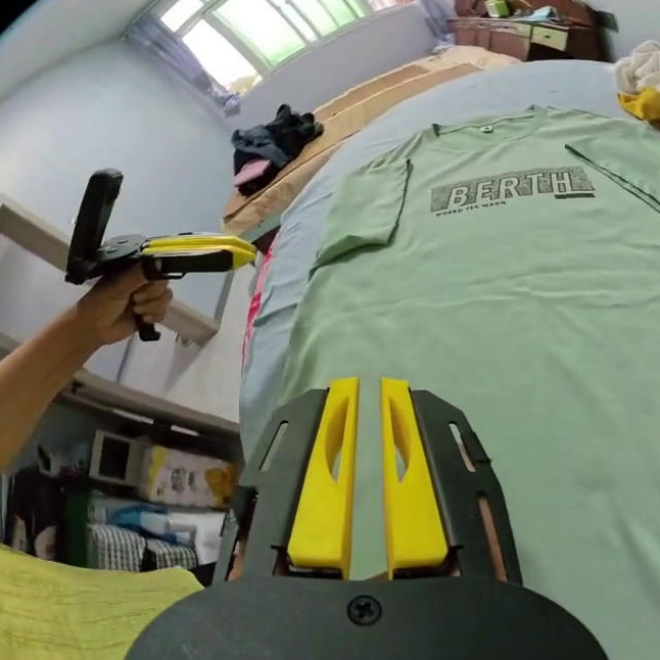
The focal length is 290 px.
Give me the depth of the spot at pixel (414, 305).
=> about 35.5 cm
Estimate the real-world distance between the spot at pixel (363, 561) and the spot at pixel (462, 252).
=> about 39.6 cm
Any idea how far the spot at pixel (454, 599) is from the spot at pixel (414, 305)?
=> about 34.3 cm
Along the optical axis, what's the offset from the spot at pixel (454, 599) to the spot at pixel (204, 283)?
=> about 299.2 cm
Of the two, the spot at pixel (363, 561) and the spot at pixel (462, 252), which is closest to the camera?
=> the spot at pixel (363, 561)
